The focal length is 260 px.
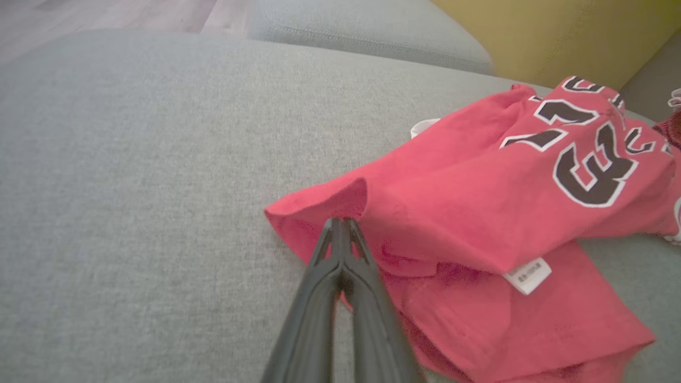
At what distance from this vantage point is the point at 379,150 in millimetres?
196

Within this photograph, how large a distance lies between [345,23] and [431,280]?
0.54 meters

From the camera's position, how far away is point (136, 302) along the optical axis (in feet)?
0.35

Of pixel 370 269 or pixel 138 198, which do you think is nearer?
pixel 370 269

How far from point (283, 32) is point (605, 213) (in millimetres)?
531

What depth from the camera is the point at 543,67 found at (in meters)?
0.57

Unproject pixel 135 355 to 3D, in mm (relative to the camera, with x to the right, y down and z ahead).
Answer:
(-80, 60, 98)

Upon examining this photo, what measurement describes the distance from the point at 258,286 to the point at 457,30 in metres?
0.76

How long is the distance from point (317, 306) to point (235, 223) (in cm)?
8.8

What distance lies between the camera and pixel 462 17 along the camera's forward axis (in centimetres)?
76.3

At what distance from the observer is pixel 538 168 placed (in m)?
0.14

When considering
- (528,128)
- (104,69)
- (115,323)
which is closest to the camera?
(115,323)

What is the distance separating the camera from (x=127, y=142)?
158mm

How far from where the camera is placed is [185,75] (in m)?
0.22

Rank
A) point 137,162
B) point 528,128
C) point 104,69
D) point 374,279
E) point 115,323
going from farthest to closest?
point 104,69 > point 528,128 > point 137,162 > point 115,323 > point 374,279

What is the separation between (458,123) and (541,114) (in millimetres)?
57

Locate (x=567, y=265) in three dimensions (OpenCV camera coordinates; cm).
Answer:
(13.2, 3.7, 14.7)

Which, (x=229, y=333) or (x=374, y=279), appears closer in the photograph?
(x=374, y=279)

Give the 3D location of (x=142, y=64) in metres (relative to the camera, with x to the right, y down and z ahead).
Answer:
(-0.177, -0.124, 0.223)

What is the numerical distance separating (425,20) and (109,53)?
0.61m

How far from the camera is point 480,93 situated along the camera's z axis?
306 mm

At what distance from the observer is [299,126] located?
0.643 feet
